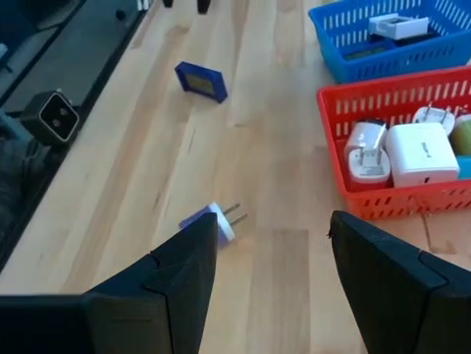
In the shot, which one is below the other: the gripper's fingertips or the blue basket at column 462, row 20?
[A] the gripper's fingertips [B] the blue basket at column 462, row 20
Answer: A
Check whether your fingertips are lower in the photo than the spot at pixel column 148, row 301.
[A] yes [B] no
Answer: B
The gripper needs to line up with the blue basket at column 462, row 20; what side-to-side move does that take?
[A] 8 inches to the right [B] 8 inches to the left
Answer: A
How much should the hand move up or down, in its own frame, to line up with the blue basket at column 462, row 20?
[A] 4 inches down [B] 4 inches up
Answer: B
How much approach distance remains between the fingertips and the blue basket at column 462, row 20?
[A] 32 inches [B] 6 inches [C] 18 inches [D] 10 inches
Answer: D
